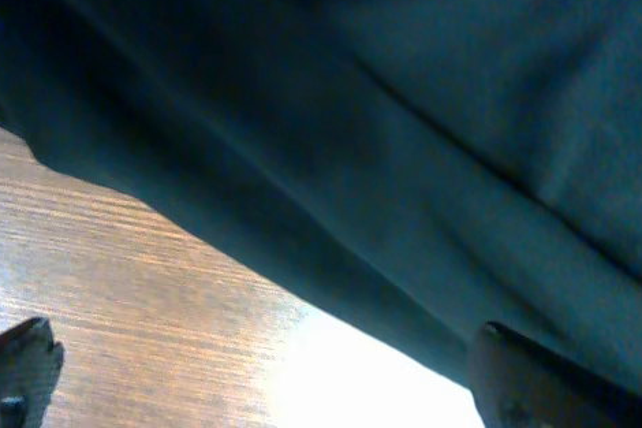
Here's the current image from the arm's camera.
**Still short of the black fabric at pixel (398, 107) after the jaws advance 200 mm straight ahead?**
No.

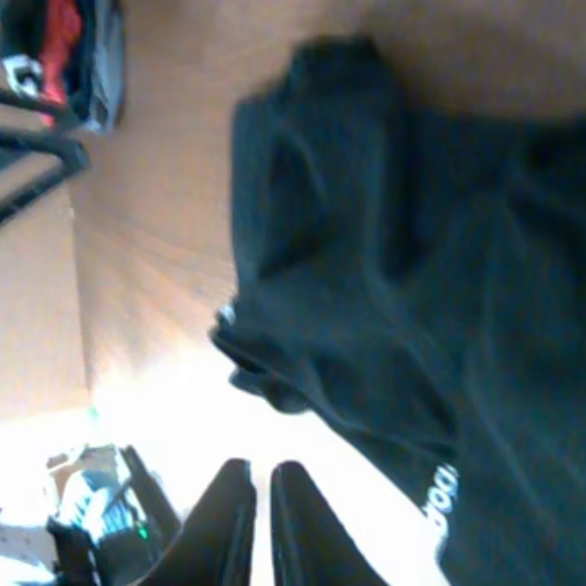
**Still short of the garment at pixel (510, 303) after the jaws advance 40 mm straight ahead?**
Yes.

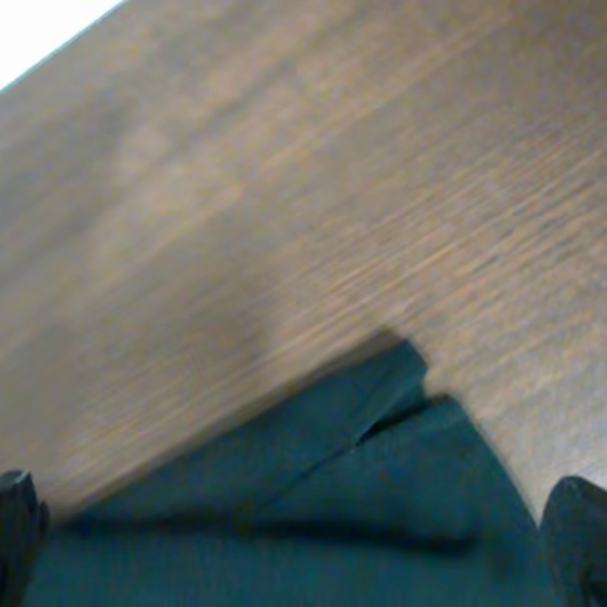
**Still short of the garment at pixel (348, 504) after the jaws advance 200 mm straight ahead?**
No.

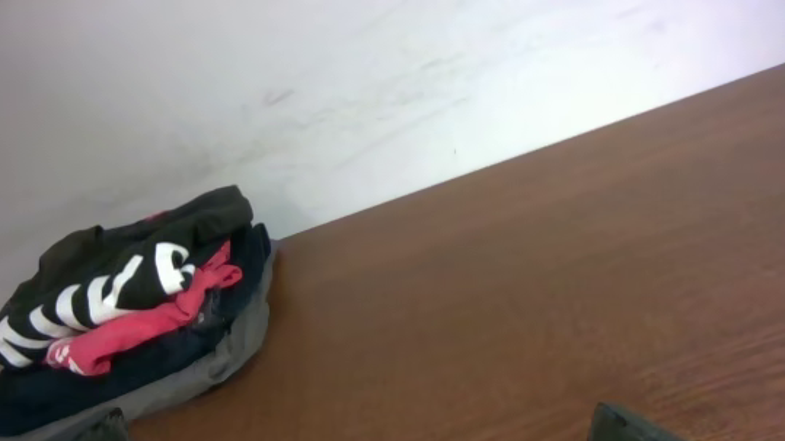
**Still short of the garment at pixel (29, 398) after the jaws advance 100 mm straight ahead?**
Yes.

